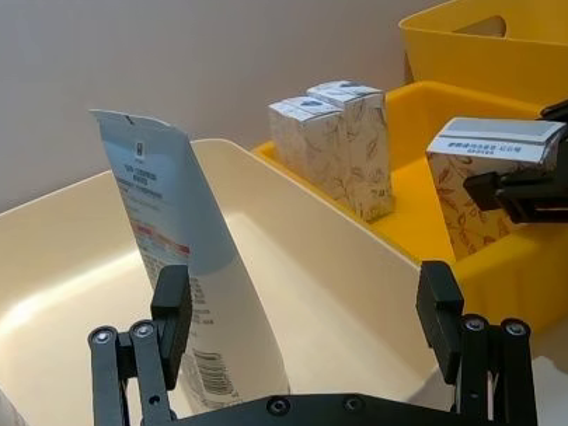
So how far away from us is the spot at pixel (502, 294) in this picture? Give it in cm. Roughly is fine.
around 26 centimeters

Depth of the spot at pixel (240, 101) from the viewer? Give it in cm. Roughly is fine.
around 48 centimeters

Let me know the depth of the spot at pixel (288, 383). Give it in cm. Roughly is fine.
around 29 centimeters

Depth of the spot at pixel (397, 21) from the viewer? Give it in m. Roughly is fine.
around 0.51 meters

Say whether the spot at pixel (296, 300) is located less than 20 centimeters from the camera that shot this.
nope

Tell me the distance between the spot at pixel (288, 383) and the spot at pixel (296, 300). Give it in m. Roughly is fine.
around 0.09 meters

